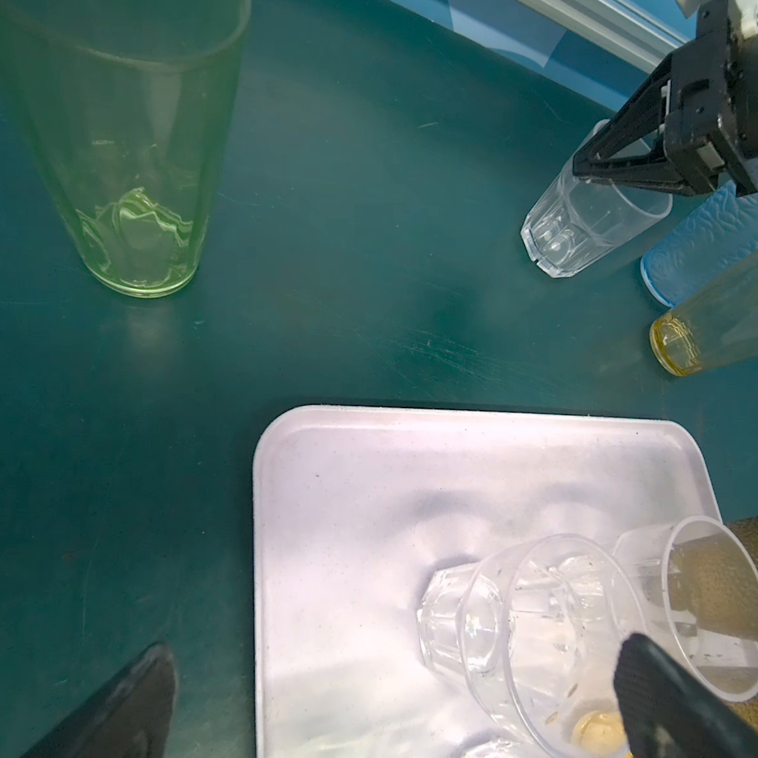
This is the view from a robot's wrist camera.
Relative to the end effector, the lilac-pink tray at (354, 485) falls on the left.
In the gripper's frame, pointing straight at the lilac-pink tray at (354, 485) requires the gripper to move down.
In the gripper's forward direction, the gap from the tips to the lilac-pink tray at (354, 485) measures 14 centimeters.
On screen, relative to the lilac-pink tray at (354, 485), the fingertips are lower.
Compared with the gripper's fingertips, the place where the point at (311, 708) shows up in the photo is lower.
